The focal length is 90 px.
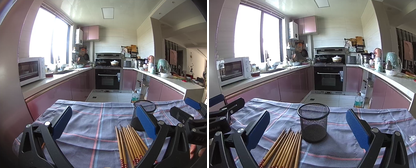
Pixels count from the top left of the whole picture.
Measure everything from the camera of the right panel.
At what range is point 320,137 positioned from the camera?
0.244 metres

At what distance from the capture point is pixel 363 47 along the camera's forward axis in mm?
2335

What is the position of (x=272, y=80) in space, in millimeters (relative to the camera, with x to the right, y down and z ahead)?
(-477, -49, 1049)

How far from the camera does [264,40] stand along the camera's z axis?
1655mm

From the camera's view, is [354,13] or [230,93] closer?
[230,93]

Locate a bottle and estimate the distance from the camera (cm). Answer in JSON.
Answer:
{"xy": [358, 100], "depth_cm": 157.2}

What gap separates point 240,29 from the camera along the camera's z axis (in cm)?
99.2

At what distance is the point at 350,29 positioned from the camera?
2318mm

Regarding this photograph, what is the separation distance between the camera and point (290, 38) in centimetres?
236.3

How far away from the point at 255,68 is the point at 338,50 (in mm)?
2220

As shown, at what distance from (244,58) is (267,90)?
46.0cm

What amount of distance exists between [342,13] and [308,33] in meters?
1.230

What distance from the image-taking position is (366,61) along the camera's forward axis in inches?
67.60

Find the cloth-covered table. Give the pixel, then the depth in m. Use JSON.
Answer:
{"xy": [383, 126], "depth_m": 0.254}

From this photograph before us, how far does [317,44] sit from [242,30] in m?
2.190

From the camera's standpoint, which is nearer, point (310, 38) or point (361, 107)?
point (361, 107)

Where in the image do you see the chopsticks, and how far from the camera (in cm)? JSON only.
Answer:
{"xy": [284, 151], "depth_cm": 20.0}

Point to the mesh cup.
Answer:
(313, 122)

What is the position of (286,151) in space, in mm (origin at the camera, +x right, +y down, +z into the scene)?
(-70, 188, 202)

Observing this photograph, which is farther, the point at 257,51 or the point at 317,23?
the point at 317,23

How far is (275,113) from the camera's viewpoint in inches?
15.50
